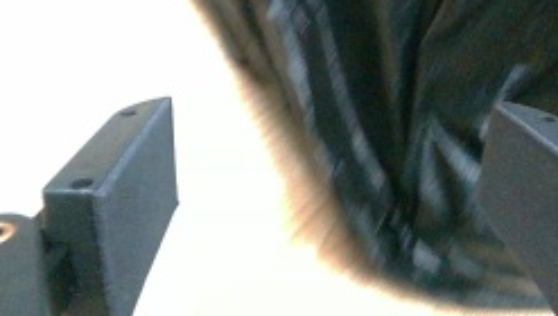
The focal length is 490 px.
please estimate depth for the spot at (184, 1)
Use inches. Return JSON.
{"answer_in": 9.6}
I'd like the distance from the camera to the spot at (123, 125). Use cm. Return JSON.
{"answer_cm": 9.0}
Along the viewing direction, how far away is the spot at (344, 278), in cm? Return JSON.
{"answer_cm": 19.3}
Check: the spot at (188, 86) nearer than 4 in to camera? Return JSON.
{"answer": false}
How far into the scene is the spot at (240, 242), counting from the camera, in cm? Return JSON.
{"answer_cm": 18.7}
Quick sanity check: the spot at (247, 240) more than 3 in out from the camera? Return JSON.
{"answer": true}
